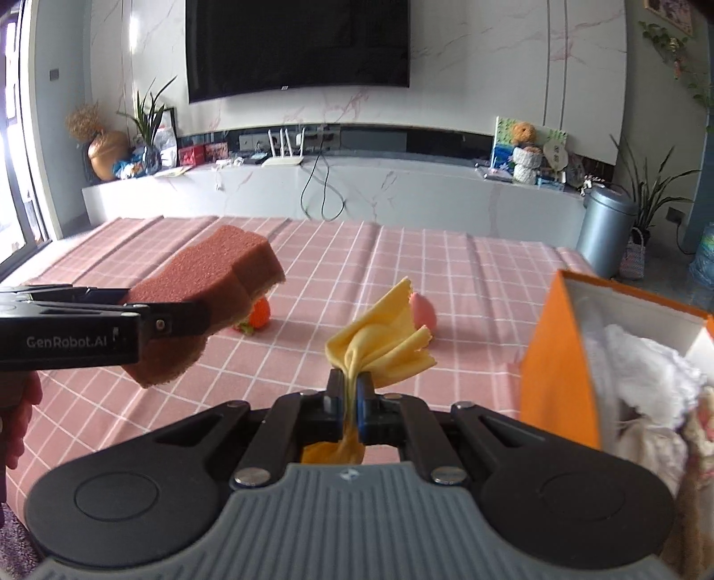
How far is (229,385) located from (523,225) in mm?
1512

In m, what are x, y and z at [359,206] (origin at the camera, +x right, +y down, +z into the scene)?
(0.038, -0.441, 1.548)

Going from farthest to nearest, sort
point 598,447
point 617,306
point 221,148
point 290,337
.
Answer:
point 221,148 > point 290,337 > point 617,306 > point 598,447

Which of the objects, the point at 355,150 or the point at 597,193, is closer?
the point at 597,193

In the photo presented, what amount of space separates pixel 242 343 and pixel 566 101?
1.816 meters

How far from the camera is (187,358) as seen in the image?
0.544 ft

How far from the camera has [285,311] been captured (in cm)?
40.3

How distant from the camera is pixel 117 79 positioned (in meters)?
1.519

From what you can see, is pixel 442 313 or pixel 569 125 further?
pixel 569 125

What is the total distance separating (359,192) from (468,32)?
1.010 meters

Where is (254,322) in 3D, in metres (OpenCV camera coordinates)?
(-0.109, 0.025, 0.365)

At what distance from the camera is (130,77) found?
59.45 inches

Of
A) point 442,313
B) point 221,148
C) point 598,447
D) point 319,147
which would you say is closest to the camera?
point 598,447

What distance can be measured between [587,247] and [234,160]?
6.083ft

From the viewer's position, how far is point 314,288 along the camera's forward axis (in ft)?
1.446

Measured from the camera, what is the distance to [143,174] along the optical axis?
1727 millimetres

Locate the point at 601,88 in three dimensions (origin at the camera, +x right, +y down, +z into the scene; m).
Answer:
(1.291, -1.096, 1.097)

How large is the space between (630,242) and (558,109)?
2.467ft

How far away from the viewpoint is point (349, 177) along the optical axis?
58.12 inches

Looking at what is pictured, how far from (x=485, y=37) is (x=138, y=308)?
178.8cm

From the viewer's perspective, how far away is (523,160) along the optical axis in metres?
1.335

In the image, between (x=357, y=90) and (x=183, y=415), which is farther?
(x=357, y=90)

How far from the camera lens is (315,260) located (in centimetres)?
50.5
